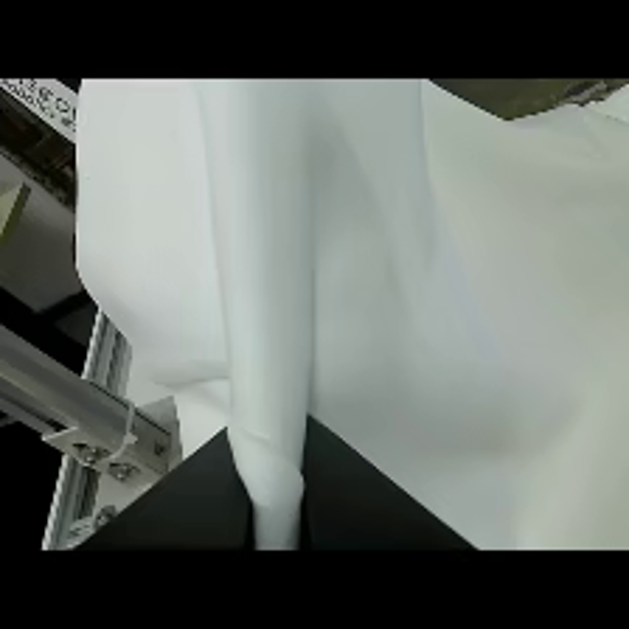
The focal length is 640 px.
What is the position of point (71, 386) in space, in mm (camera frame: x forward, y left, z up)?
(410, 128, -23)

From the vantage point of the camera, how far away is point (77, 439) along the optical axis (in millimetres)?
422

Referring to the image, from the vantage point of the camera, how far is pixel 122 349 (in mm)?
612

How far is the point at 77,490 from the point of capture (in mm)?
519

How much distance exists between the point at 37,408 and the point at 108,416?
0.156 ft

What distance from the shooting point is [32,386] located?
0.39 m

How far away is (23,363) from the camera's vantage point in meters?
0.39

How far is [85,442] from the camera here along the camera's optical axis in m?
0.43

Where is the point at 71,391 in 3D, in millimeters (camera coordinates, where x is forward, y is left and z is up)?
(409, 128, -27)

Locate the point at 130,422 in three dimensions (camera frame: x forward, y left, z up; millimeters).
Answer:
(449, 100, -51)

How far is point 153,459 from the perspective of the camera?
46.6 cm

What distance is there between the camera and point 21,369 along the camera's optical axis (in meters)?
0.39

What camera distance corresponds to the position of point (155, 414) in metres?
0.51
